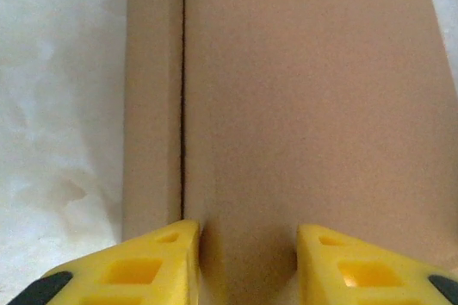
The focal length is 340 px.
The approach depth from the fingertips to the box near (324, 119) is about 3.3 centimetres.
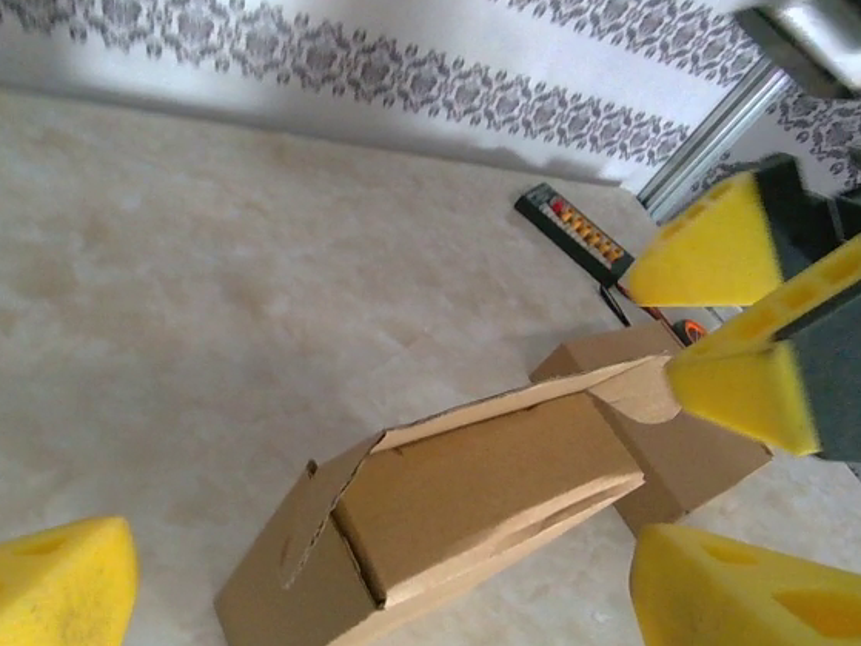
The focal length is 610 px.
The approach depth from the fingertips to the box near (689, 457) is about 30.4 centimetres.
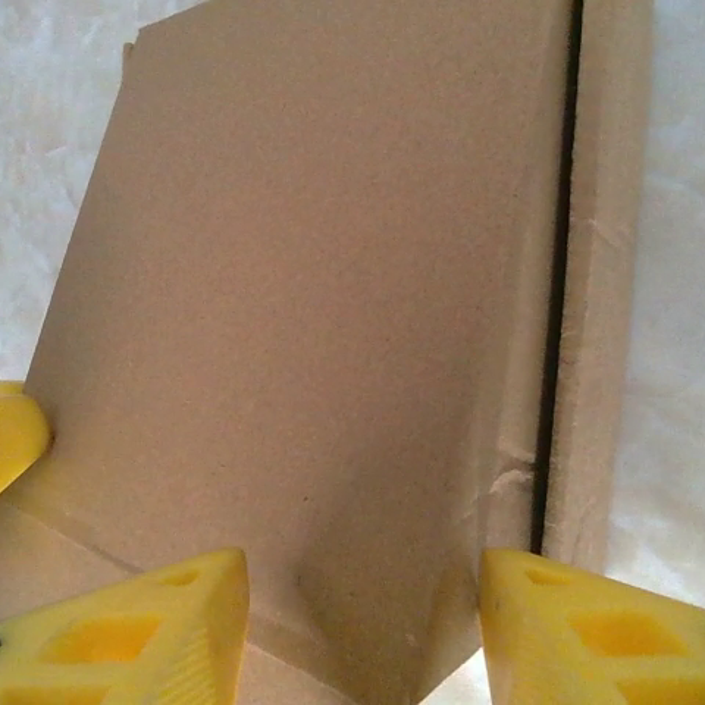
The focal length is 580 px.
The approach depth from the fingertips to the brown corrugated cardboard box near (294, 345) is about 3.4 centimetres.
